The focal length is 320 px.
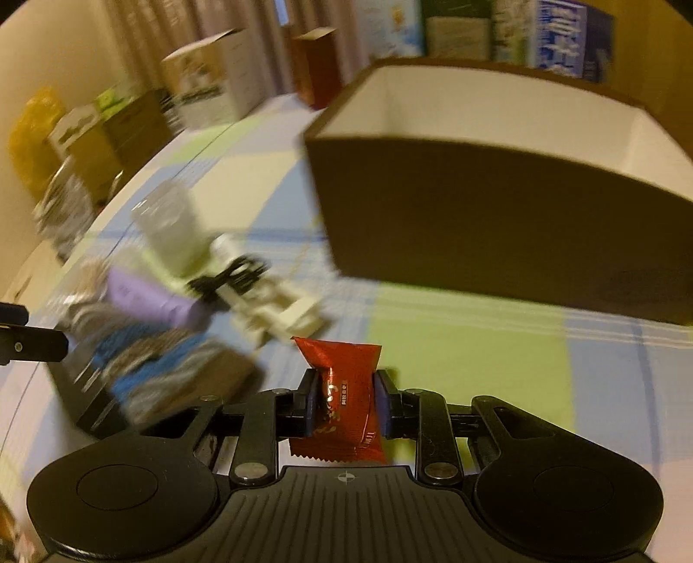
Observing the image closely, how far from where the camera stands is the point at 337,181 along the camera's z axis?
184 millimetres

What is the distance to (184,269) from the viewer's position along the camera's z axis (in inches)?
11.66

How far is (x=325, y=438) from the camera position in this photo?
118 mm

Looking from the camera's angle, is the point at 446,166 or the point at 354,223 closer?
the point at 446,166

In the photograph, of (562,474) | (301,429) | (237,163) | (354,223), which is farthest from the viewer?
(237,163)

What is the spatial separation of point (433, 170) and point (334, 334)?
0.129 metres

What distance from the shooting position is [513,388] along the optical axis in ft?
0.599

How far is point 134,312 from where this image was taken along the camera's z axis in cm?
23.4

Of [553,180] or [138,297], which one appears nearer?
[553,180]

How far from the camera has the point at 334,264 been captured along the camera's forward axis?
0.250 meters

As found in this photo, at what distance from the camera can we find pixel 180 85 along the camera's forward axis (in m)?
0.473

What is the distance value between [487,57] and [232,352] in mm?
498

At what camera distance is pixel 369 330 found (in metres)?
0.228

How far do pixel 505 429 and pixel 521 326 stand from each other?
0.165m

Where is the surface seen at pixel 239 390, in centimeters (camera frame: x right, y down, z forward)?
(-7.0, 6.0, 20.2)

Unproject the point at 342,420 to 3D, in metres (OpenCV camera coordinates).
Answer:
(-0.001, 0.046, 0.120)

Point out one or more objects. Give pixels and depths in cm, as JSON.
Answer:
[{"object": "table", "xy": [468, 360], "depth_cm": 20.1}, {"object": "red packet", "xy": [342, 390], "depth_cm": 12.4}, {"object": "brown box", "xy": [477, 225], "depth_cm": 17.8}]

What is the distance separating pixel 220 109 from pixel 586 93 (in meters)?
0.606
